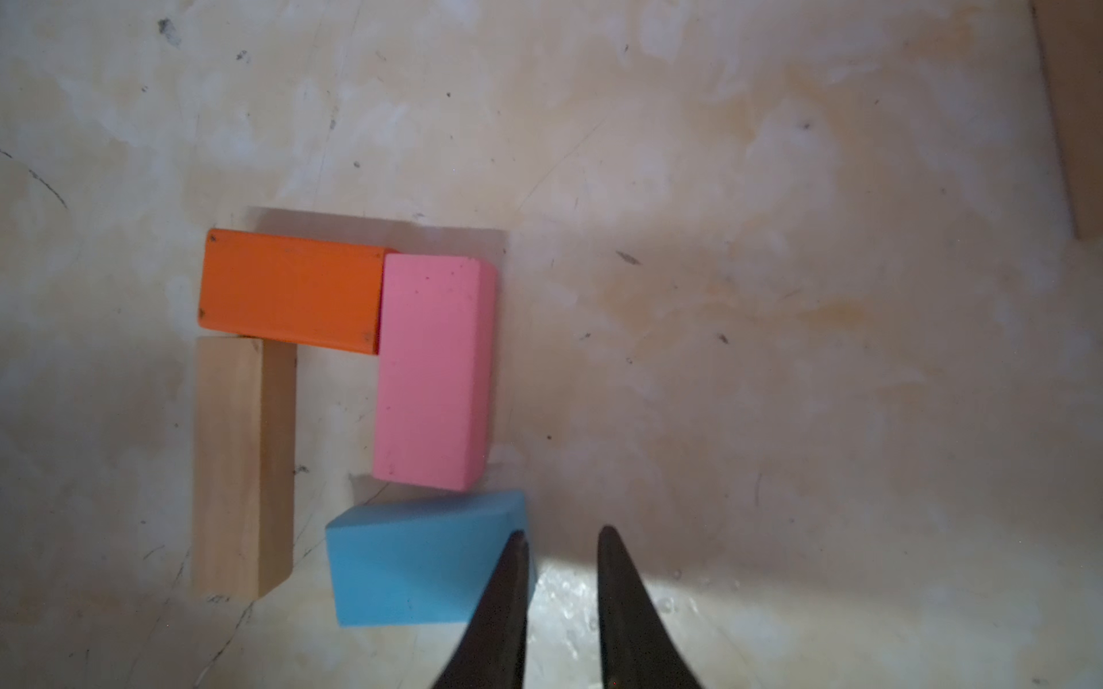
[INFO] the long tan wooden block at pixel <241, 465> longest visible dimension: 3 inches
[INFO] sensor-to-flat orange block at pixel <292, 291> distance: 5 inches
